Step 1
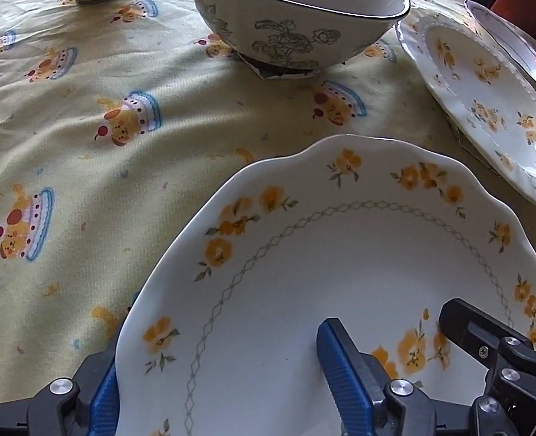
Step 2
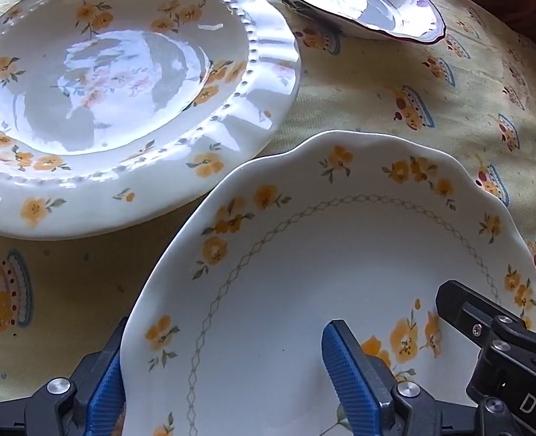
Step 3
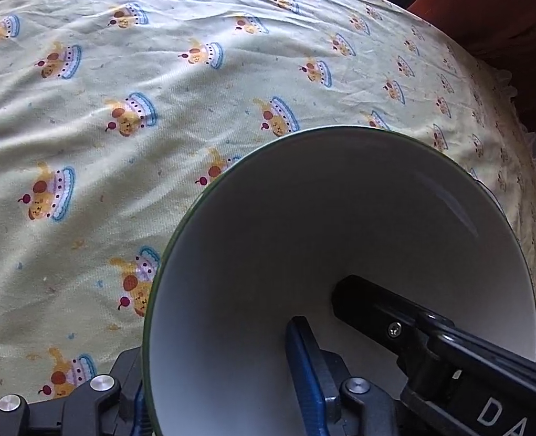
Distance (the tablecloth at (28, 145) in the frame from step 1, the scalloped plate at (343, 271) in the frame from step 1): 7.0 inches
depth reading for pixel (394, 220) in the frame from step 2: 5.3 inches
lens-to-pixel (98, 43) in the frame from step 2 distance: 6.3 inches
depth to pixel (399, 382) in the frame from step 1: 3.0 inches
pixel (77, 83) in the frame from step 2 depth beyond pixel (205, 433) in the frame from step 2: 2.2 inches
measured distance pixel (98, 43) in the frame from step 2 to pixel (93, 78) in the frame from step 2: 1.3 inches
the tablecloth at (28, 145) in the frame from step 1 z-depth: 5.6 inches
